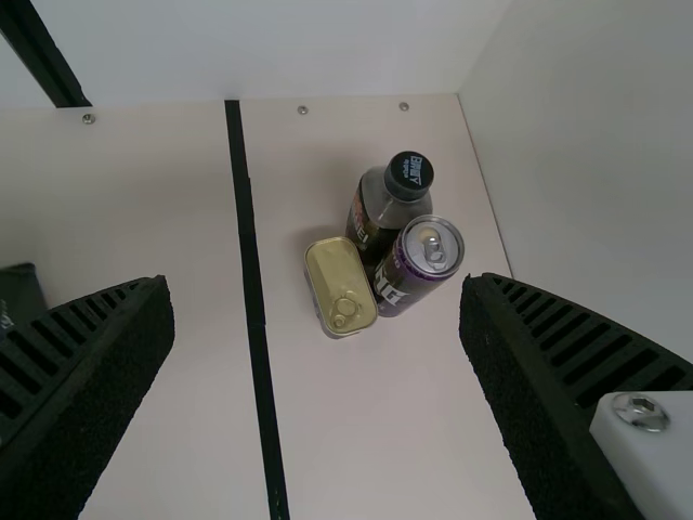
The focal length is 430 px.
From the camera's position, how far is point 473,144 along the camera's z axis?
23.00 inches

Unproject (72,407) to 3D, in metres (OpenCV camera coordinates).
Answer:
(-0.044, 0.024, 0.067)

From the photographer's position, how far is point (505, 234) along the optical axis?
540 mm

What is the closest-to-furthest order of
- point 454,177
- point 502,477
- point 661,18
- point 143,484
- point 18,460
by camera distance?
1. point 18,460
2. point 661,18
3. point 143,484
4. point 502,477
5. point 454,177

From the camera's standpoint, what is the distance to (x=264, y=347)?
447mm

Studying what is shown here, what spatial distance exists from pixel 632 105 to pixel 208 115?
451mm

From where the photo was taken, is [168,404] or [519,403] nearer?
[519,403]

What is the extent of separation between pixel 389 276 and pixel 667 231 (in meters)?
0.224

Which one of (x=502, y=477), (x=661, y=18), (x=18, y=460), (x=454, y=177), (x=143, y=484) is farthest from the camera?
(x=454, y=177)

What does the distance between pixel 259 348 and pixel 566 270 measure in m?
0.332

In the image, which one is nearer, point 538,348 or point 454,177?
point 538,348

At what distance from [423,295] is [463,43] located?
33.4 centimetres

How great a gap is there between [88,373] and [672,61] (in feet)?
1.332

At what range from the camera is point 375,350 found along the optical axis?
1.530 feet

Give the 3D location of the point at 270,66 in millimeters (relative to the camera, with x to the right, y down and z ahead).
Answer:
(-91, -228, 502)

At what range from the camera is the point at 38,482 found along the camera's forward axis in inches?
2.36

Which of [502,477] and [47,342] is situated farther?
[502,477]

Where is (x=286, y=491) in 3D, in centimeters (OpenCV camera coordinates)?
(-5.8, 22.2, 40.5)

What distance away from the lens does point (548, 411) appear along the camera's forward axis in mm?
67

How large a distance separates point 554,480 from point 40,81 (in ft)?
1.929

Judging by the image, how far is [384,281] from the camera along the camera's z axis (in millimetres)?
399

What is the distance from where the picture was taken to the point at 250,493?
0.399m

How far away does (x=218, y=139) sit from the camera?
1.711 ft
